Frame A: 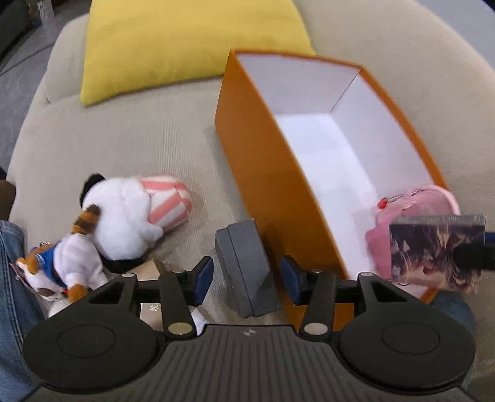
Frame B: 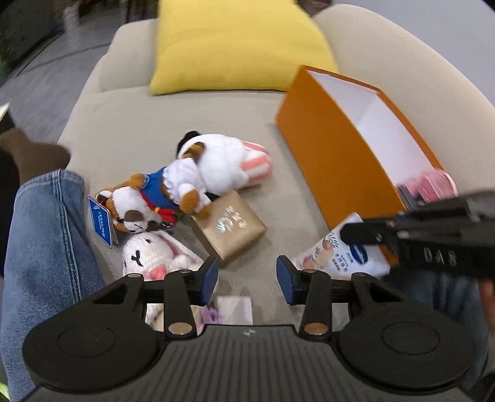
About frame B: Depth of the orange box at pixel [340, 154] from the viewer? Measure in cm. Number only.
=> 25.9
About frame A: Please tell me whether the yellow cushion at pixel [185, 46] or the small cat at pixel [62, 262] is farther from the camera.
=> yellow cushion
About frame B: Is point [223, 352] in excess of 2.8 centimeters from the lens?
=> Yes
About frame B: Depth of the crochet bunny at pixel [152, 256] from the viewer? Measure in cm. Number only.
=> 19.4
